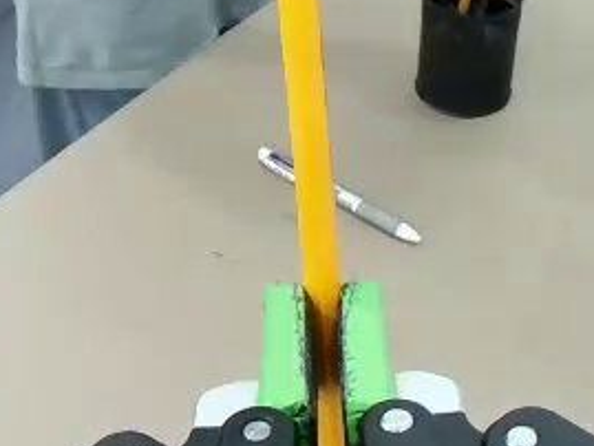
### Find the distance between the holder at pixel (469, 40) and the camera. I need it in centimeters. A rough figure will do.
Close to 58 cm.

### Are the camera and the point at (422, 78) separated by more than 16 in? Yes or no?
yes

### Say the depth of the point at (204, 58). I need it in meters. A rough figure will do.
0.69 m, roughly.

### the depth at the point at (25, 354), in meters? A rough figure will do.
Depth: 0.49 m.

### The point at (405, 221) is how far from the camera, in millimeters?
It's roughly 556 mm from the lens.

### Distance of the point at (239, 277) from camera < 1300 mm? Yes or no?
yes

